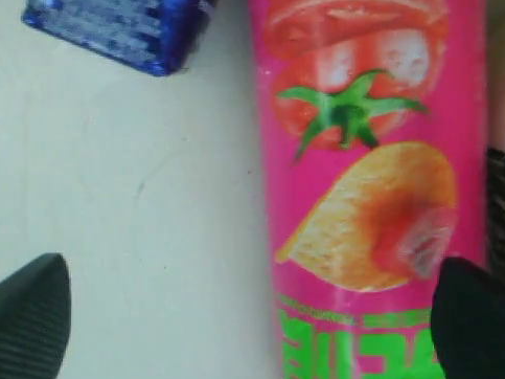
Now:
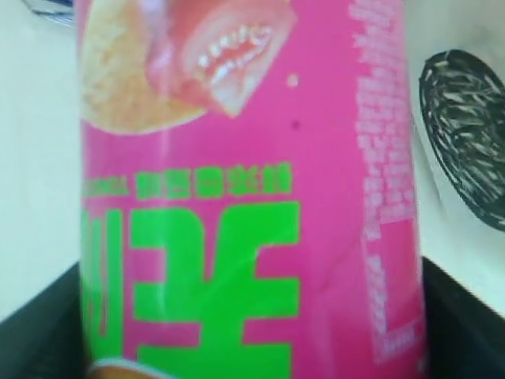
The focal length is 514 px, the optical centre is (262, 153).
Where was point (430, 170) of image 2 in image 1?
hidden
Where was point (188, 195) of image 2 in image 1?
moved
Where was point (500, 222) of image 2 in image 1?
out of view
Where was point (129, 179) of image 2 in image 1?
moved
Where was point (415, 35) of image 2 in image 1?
hidden
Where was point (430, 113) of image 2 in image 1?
hidden
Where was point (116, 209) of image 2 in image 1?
moved
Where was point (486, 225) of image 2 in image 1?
out of view
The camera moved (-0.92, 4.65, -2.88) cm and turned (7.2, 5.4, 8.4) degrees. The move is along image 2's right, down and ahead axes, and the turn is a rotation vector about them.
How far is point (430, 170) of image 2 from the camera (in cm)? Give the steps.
Same point in image 1: hidden, so can't triangulate
Depth ≈ 23.9 cm
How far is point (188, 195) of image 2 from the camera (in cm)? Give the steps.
Same point in image 1: it moved, so can't triangulate
Depth ≈ 7.1 cm
